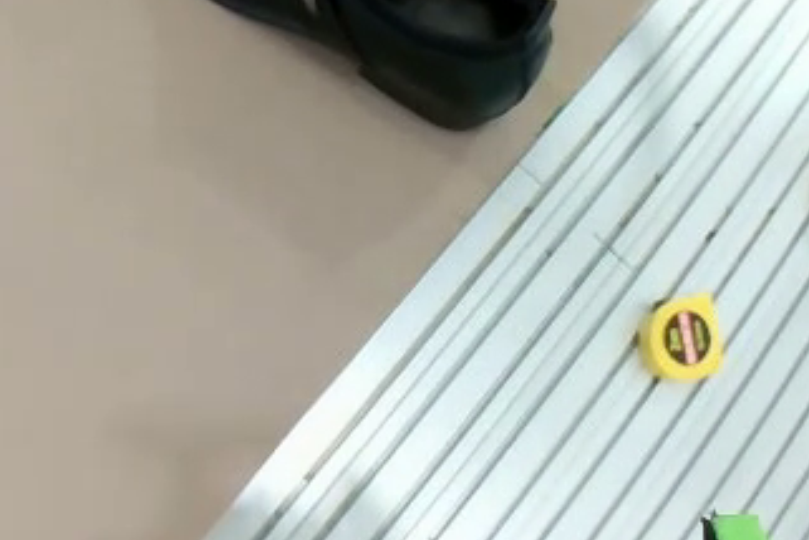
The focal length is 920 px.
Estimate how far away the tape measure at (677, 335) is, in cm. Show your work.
Physical size ≈ 6.1 cm
Edges: (669, 298), (688, 382)
Size in the image = √((688 − 669)² + (382 − 298)²) = 86 px
Depth = focal length × physical size ÷ size in the image = 920 × 6.1 ÷ 86 = 65.3 cm
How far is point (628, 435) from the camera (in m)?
0.642
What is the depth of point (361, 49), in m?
0.428
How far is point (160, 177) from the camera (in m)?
0.441
